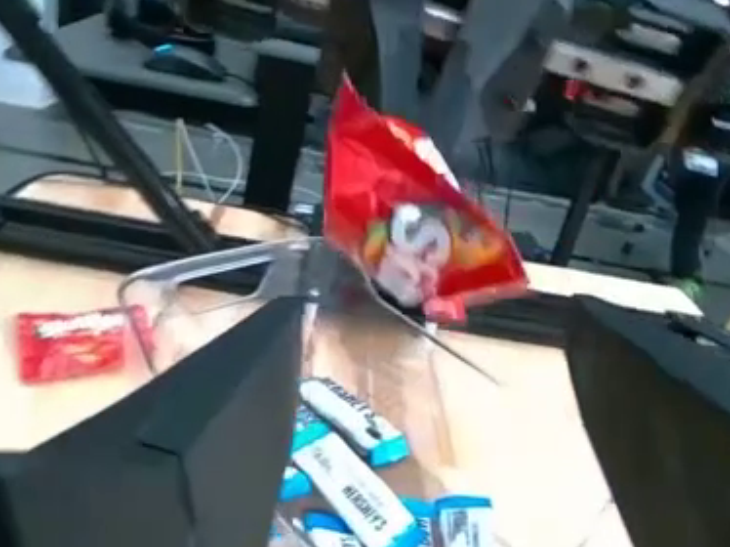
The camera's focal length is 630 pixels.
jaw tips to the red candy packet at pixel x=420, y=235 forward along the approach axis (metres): 0.05
